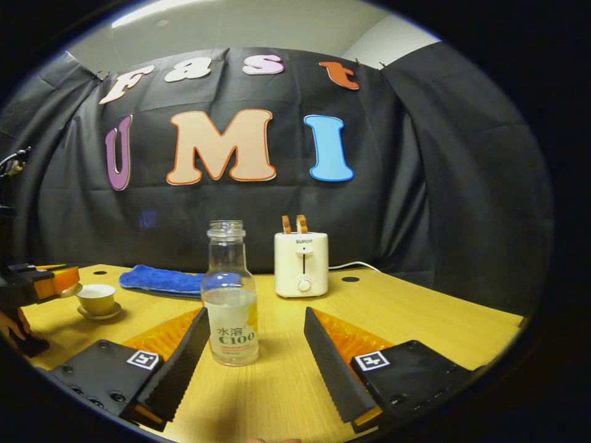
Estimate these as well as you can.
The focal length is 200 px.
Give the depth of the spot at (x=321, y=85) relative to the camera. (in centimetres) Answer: That's 67.5 centimetres.
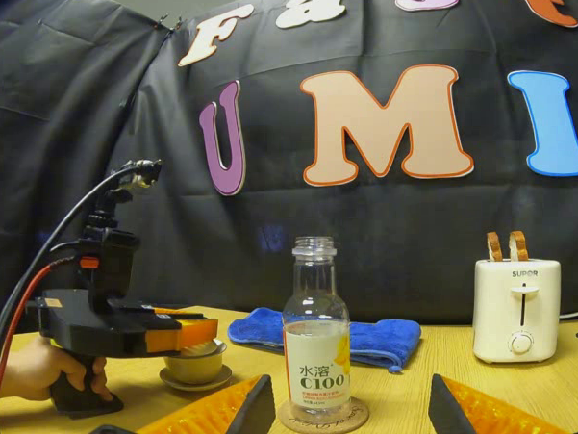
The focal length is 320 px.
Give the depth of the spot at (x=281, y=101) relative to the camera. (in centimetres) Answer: That's 74.2 centimetres.
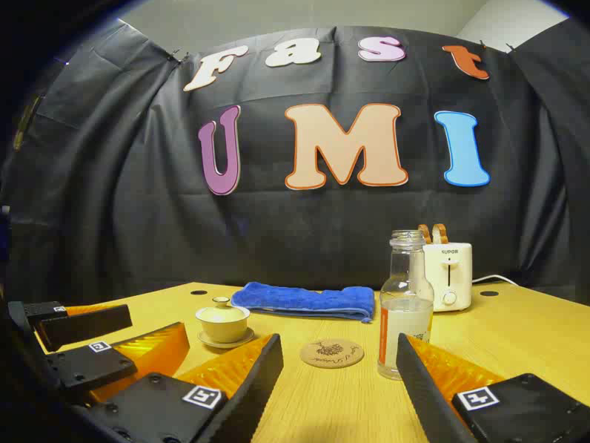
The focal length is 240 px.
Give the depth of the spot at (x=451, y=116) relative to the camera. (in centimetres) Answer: That's 58.3 centimetres.
